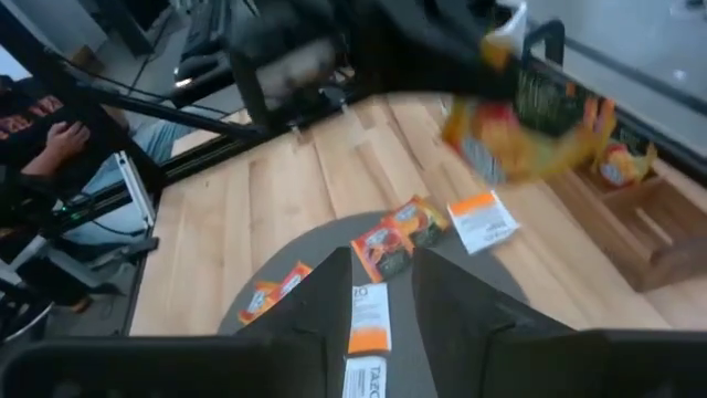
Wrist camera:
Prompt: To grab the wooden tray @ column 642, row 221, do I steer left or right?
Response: right

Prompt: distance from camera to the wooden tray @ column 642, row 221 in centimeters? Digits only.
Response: 36.4

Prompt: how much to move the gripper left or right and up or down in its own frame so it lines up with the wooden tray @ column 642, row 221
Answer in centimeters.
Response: right: 28.9; down: 9.2

